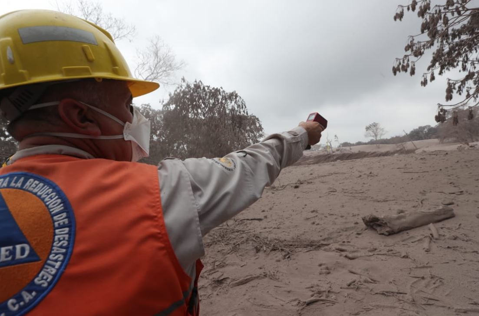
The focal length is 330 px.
Width-wise, the jacket sleeve comes in at 15 cm.
The actual distance between the jacket sleeve located at [220, 187] and the red handheld device located at [318, 120] is close to 63 cm.
